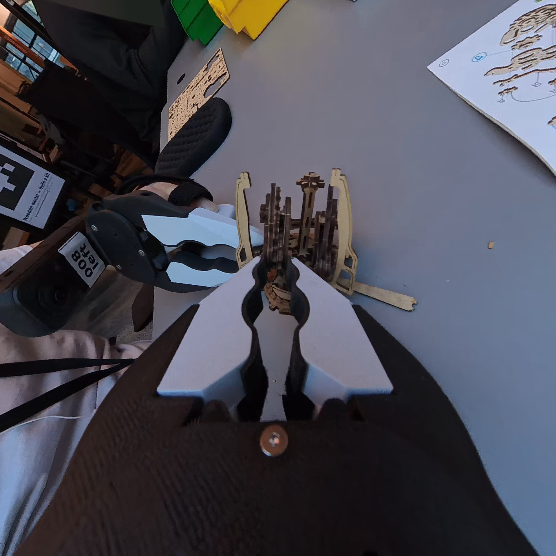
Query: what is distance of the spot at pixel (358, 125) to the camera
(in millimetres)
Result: 213 millimetres
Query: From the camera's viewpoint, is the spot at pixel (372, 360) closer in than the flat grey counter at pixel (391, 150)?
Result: yep
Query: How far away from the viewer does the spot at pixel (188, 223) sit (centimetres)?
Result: 17.1 centimetres
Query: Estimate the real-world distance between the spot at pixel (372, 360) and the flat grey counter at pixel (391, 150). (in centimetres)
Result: 18.0 centimetres
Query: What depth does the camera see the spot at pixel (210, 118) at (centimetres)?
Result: 36.6 centimetres
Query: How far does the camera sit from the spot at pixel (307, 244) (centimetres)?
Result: 14.7 centimetres
